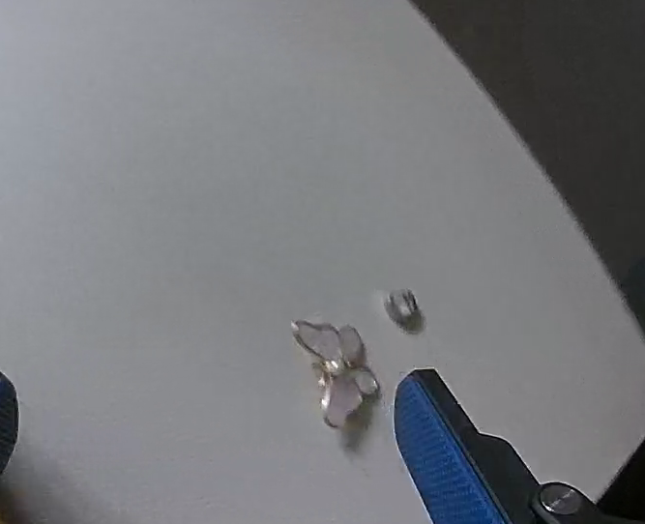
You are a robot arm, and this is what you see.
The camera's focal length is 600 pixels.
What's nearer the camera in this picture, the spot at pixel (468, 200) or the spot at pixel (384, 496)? the spot at pixel (384, 496)
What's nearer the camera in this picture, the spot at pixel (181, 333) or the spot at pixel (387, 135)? the spot at pixel (181, 333)
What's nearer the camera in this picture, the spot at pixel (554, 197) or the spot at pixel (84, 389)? the spot at pixel (84, 389)
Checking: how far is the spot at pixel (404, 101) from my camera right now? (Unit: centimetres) 29.0 cm
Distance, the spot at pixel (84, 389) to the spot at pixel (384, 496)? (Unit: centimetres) 11.4 cm
